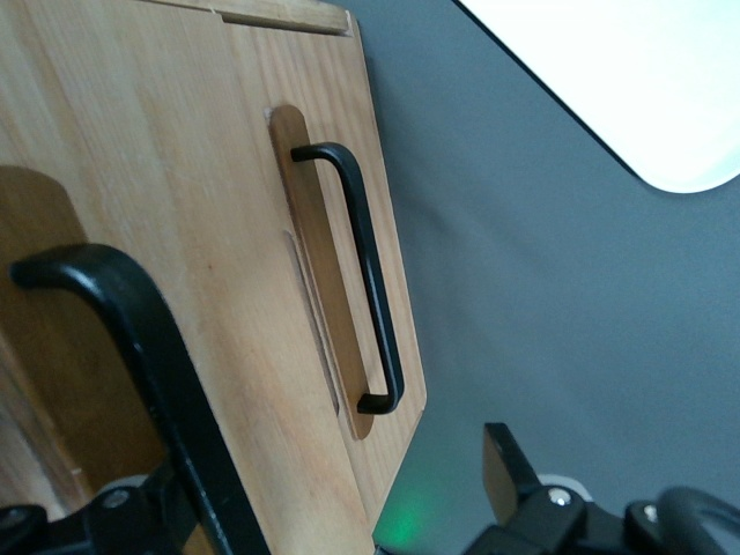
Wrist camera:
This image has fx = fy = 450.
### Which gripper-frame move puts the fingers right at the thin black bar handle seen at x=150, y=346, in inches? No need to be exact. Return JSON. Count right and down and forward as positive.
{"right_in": -2, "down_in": -2, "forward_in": -2}

